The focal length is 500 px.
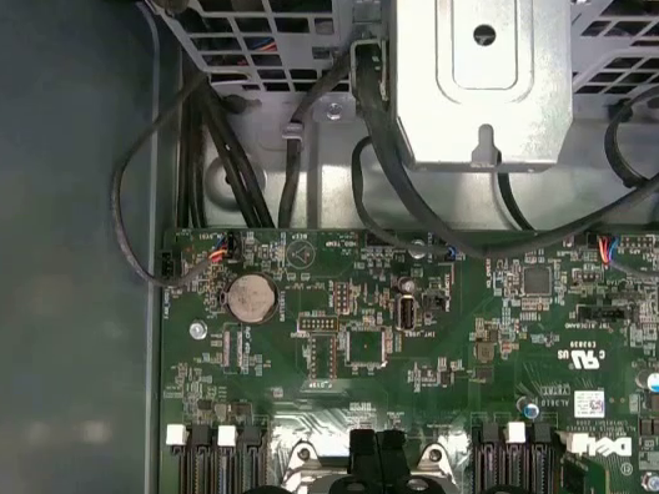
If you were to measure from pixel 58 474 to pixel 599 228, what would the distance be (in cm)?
22.1

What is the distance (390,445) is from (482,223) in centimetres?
12.1

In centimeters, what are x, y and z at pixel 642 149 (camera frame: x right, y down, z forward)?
(14.7, -4.6, 22.6)

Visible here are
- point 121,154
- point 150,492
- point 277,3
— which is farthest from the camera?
point 150,492

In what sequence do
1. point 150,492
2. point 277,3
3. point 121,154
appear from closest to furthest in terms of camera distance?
1. point 277,3
2. point 121,154
3. point 150,492

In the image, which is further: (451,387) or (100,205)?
(451,387)

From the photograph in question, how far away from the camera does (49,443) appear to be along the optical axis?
141mm

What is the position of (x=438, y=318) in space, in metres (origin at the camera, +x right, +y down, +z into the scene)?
(0.047, 0.031, 0.211)

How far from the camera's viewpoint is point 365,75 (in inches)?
6.03

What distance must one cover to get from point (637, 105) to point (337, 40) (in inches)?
5.98

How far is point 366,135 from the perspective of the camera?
0.760ft

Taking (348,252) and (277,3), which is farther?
(348,252)

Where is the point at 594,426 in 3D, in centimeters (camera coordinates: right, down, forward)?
(11.4, 7.7, 20.4)

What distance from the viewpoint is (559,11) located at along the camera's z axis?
0.443ft

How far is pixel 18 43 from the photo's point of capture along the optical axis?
12.7cm

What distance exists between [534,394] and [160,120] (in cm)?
19.1

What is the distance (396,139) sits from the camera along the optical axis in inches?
5.66

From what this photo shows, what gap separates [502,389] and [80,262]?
0.170 m

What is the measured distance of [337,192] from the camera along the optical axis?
0.230 m

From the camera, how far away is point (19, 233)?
0.416ft

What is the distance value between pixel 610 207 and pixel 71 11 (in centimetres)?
20.6

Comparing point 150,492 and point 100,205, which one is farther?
point 150,492

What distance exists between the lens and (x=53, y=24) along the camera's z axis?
0.142 meters
